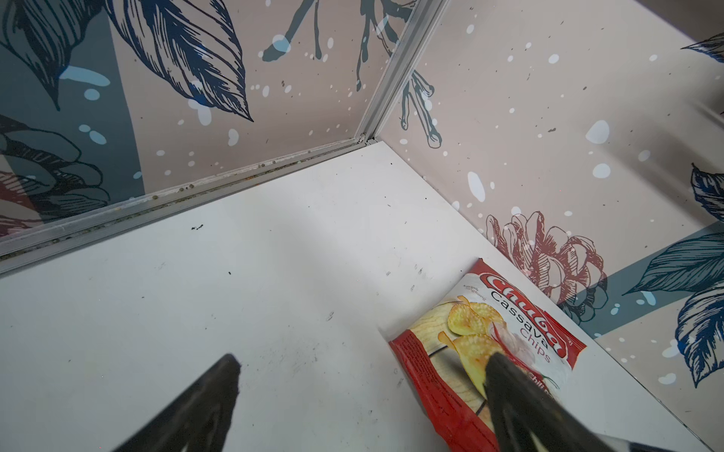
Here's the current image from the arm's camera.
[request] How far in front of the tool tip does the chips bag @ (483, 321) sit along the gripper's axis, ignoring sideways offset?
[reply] 165 millimeters.
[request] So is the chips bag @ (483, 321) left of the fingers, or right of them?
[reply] Right.
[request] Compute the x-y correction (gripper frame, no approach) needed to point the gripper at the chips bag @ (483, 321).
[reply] Right: 155 millimeters, down: 156 millimeters.
